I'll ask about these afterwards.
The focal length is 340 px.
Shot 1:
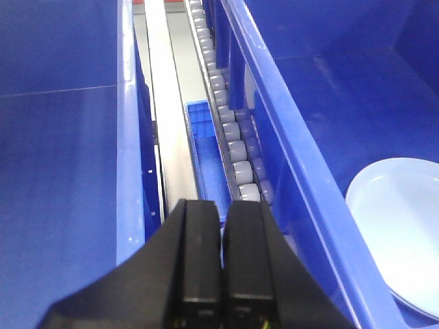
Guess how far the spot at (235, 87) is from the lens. Roughly 44.5 cm
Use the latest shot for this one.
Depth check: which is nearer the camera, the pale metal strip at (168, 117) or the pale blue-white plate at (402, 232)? The pale blue-white plate
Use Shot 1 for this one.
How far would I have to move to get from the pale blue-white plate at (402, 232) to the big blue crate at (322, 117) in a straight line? Roughly 18.4 cm
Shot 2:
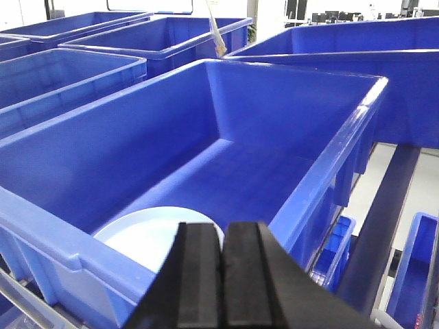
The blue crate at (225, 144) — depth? Roughly 71.0 cm
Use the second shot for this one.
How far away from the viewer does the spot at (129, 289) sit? Roughly 20.3 cm
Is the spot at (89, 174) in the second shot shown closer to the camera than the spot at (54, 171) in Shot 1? No
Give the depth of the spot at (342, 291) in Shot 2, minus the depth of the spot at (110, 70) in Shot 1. -12.6 cm
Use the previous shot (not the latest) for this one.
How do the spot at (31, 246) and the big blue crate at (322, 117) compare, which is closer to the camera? The spot at (31, 246)
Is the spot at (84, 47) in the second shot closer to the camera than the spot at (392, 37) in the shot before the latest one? No
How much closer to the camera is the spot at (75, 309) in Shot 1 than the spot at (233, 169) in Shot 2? 55.3 cm
